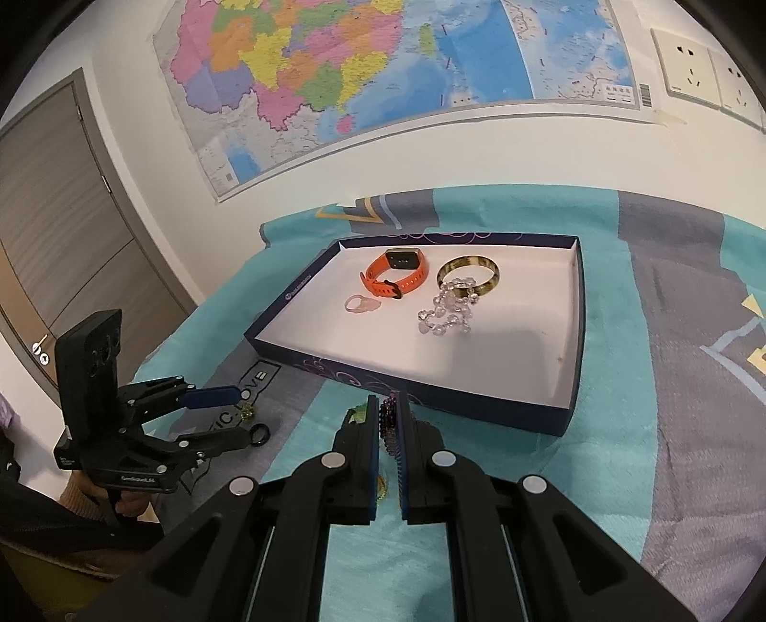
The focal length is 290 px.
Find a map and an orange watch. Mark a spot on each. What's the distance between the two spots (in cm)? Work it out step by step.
Map: at (259, 106), depth ~ 39.3 cm
Orange watch: at (395, 258), depth ~ 32.0 cm
Gap in the image plane ~ 41.9 cm
Depth gap = 39.3 - 32.0 = 7.3 cm
Distance = sqrt(gap in the image plane**2 + depth gap**2) = sqrt(41.9**2 + 7.3**2) = 42.5 cm
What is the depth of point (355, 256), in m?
0.378
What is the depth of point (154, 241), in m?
1.042
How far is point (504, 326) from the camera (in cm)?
21.9
